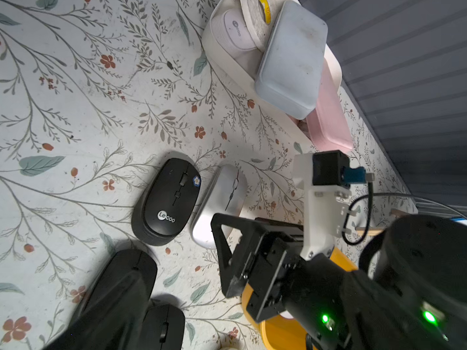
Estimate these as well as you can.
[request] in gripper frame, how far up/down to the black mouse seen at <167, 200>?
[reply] 61 millimeters down
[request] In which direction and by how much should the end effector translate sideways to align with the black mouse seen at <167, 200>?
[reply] 82 millimeters to the left
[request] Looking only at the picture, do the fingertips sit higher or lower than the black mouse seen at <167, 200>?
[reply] lower
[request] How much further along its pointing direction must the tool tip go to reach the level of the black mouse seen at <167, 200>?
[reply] about 135 millimeters
